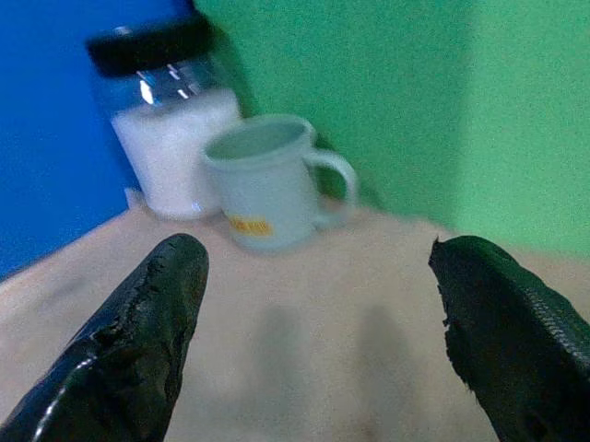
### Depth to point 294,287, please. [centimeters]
25.1

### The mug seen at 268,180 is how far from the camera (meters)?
0.254

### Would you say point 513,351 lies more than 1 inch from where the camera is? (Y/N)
Y

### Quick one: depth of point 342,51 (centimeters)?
26.3

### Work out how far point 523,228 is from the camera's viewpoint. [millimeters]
245

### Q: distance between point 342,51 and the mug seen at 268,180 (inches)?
4.2

